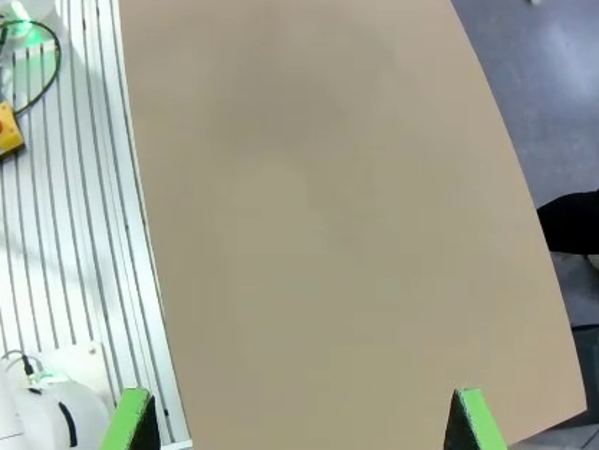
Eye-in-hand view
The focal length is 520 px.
Q: If I'm looking through this camera, how far away is the point at (313, 266)?
A: 71.1 centimeters
Q: If I'm looking through this camera, how far away is the point at (440, 296)?
A: 72.7 centimeters
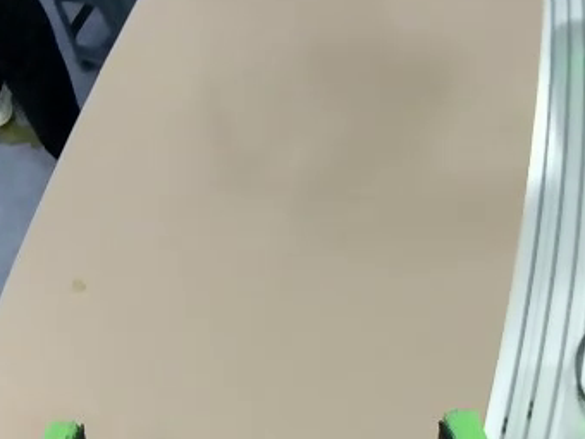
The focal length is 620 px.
Q: If I'm looking through this camera, how far away is the point at (303, 432)?
A: 63.7 centimeters
Q: If I'm looking through this camera, how far away is the point at (424, 393)?
A: 64.1 centimeters
